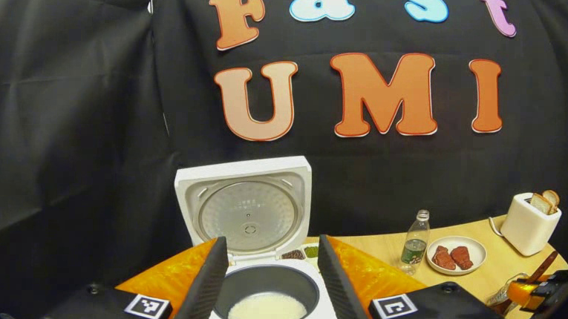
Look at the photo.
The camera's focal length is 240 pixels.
**Is the point at <298, 300> nearer the camera than the point at <437, 10>, or is it the reverse?
A: the point at <437, 10>
B: the point at <298, 300>**
B

**Figure out whether the point at <162, 283> or the point at <195, 155> is nearer the camera.
A: the point at <162, 283>
B: the point at <195, 155>**
A

**For this photo, is the point at <422, 89> or the point at <410, 242> closer to the camera?
A: the point at <422, 89>
B: the point at <410, 242>**
B

**How far back from the lens is the point at <276, 287>?
A: 65.8 centimetres
B: 45.7 centimetres**
B

